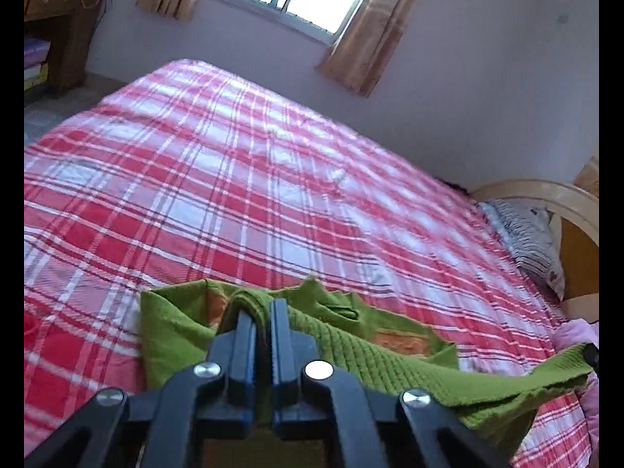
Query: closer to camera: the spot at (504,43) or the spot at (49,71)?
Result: spot at (49,71)
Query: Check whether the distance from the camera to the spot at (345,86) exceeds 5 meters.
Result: no
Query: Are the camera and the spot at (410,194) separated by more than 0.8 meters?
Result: yes
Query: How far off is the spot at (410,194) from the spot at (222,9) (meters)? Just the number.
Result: 1.56
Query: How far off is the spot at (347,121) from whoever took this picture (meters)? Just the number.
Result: 2.05
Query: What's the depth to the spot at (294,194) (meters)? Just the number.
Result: 0.58
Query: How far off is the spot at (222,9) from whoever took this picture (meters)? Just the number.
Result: 1.51
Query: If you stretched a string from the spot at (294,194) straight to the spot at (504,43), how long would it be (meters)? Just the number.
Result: 2.34
